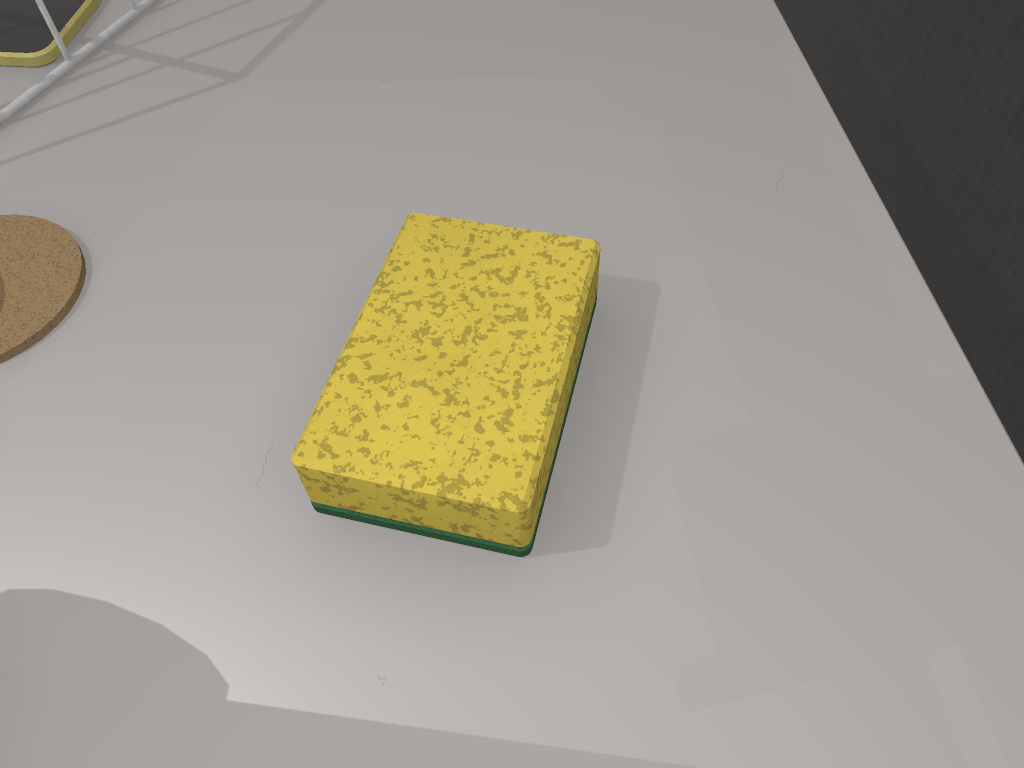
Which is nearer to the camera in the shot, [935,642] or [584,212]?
[935,642]

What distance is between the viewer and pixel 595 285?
30.4 cm

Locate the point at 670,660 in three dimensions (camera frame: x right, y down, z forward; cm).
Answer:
(4.5, 7.9, 23.8)

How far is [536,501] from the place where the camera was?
0.813ft

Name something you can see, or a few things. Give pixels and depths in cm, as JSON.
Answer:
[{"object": "sponge", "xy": [455, 384], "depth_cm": 26.0}]

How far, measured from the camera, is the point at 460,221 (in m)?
0.305

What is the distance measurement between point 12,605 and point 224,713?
0.260ft

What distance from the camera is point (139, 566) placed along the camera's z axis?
261 mm

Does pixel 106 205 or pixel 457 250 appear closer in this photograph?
pixel 457 250

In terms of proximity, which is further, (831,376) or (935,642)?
(831,376)

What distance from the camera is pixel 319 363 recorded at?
1.010 feet

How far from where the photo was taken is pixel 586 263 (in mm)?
290

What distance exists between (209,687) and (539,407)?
125mm

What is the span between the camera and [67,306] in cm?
32.6

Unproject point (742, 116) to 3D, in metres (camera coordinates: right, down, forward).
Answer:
(0.108, -0.125, 0.389)

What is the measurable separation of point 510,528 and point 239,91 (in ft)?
0.942

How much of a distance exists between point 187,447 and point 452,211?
146mm

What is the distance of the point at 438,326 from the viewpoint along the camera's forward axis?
0.275m
